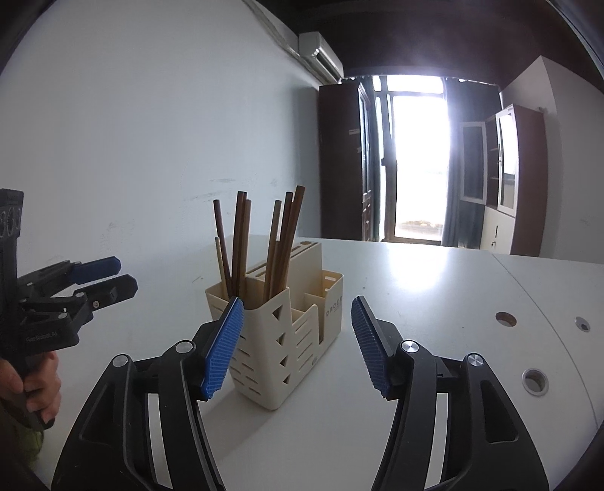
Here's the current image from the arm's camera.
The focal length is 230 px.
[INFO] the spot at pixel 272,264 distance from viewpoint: 9.1 inches
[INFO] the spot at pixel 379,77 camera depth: 98.2 inches
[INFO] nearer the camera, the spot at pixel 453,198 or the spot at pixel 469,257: the spot at pixel 469,257
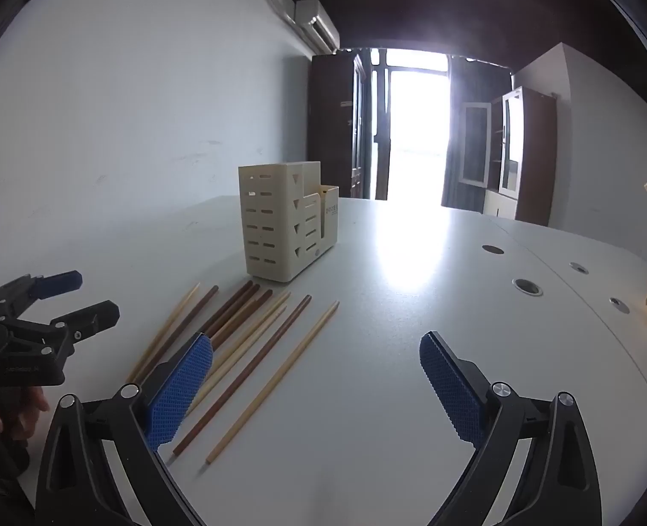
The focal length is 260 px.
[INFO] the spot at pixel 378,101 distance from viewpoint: 108.8 inches
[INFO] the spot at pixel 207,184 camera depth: 46.0 inches
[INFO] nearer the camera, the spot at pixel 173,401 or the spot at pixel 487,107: the spot at pixel 173,401
